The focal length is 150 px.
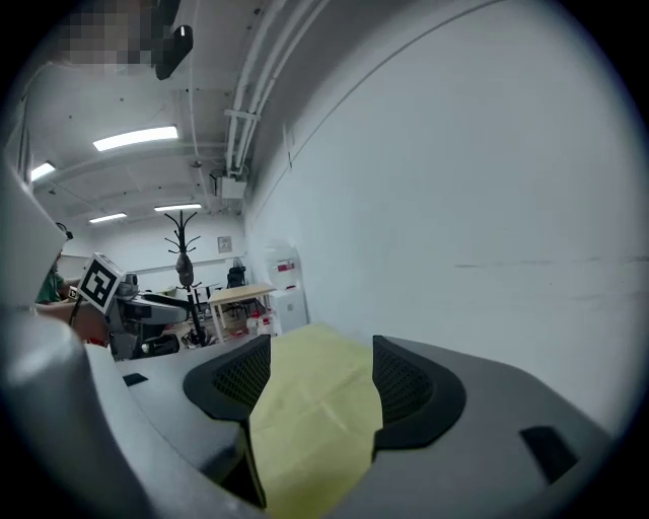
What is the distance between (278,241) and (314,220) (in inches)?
19.25

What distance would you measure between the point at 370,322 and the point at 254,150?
346.9 cm

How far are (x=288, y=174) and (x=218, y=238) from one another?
418.5cm

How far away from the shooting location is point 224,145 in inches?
81.97

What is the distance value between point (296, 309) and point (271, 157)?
209.9 centimetres

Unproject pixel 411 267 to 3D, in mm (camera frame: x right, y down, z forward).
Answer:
(363, 27, 588)

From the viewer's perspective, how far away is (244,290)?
226.6 centimetres

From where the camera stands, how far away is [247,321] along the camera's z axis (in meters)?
1.698

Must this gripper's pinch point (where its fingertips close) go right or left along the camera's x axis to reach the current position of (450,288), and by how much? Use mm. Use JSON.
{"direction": "right", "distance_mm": 467}

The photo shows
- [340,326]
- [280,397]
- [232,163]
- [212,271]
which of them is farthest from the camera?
[212,271]

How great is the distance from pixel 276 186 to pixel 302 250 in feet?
3.444

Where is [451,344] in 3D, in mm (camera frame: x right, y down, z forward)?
(495, 324, 447)

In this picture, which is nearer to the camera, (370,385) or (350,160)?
(370,385)

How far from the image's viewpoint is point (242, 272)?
3762mm

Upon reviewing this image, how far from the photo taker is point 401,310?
641 millimetres

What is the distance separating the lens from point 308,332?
0.753 m

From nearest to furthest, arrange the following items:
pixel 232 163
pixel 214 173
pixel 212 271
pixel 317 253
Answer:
pixel 317 253
pixel 232 163
pixel 214 173
pixel 212 271

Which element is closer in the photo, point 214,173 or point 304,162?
point 304,162

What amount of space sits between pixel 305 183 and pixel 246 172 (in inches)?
89.26

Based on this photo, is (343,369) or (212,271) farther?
(212,271)

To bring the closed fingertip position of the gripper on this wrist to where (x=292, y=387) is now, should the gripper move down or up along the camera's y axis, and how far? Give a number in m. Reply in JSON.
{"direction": "down", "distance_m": 0.344}

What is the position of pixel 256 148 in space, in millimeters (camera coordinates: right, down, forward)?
(-1314, -2173, 2430)

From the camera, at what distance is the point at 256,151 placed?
2544 mm

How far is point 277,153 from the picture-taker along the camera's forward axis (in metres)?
1.722

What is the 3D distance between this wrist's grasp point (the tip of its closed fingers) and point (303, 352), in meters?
0.588

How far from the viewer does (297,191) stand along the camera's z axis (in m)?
1.346

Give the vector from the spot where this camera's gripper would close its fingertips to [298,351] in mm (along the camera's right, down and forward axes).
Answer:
(-101, 334, 486)
